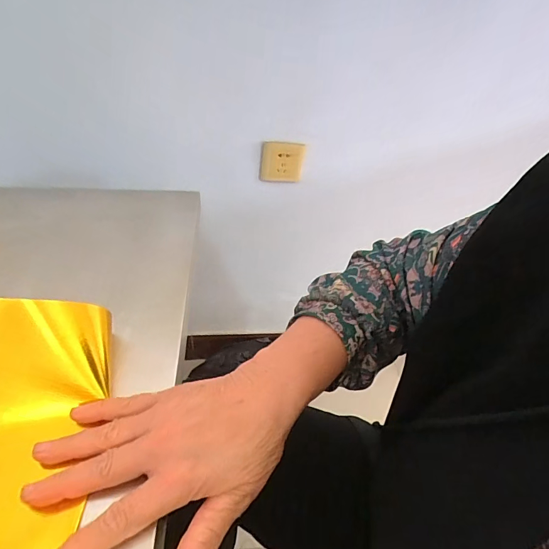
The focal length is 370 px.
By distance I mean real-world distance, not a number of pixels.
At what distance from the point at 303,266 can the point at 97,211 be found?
65.7cm

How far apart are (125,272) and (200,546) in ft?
0.885

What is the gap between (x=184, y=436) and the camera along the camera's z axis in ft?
0.798

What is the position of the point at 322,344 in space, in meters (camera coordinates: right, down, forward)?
(0.039, 0.056, 0.301)

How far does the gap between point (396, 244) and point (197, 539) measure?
292 mm

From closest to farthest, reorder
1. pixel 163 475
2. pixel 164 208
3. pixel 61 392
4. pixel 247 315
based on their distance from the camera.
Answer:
pixel 163 475, pixel 61 392, pixel 164 208, pixel 247 315

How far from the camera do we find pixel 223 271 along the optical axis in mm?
1014

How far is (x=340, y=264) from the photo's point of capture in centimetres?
106.6

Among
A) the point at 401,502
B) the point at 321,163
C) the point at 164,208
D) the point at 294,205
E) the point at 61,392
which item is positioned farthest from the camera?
the point at 294,205

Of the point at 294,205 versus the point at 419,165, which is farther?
the point at 294,205

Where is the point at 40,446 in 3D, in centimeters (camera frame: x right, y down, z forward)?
(-16.1, 11.9, 25.7)

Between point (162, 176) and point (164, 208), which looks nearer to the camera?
point (164, 208)

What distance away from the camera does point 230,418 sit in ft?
0.823

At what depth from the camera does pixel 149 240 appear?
437mm

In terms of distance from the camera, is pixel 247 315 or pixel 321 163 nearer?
pixel 321 163

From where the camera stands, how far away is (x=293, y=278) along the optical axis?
41.87 inches

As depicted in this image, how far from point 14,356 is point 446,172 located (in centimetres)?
86.9

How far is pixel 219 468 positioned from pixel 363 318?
16.5cm

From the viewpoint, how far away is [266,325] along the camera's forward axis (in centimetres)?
114.3

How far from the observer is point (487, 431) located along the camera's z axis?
0.391 metres

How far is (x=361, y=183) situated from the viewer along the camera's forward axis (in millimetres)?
856

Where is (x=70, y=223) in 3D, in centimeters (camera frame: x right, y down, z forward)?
(-24.7, -6.2, 45.3)

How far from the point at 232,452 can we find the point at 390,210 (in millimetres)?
825
